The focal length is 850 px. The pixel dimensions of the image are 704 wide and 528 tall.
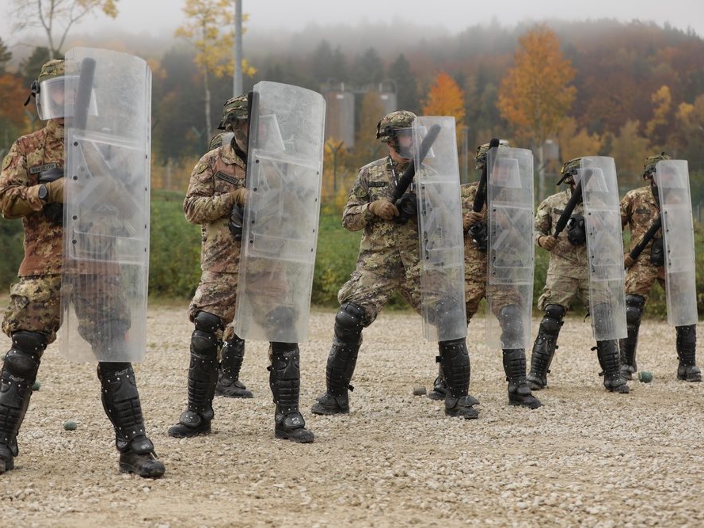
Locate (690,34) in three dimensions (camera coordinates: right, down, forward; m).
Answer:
(21.73, -14.76, 54.54)

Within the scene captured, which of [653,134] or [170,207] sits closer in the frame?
[170,207]

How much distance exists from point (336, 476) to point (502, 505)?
88cm

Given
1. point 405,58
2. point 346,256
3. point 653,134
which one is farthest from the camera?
point 405,58

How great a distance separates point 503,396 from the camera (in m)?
6.77

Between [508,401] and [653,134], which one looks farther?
[653,134]

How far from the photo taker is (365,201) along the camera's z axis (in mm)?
5860

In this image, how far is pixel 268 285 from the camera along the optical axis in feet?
15.8

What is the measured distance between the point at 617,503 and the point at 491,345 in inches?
106

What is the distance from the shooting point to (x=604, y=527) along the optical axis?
3459 mm

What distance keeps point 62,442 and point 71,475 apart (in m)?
0.79

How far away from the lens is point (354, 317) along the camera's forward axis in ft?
18.6

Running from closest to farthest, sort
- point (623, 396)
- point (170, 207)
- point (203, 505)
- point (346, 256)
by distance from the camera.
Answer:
point (203, 505), point (623, 396), point (346, 256), point (170, 207)

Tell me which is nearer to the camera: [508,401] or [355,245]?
[508,401]

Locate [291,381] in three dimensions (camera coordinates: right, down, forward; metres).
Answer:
(-0.36, 0.70, 5.05)

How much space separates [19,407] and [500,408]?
3.44 meters

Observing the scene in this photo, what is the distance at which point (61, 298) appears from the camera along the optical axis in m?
4.04

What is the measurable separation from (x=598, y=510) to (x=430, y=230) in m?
2.36

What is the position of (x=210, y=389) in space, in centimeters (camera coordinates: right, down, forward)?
(-86, 76, 512)

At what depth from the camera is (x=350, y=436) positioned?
525 centimetres

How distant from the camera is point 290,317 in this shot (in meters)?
4.88

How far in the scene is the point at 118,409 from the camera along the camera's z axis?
4157mm

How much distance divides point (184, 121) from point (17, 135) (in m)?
14.0
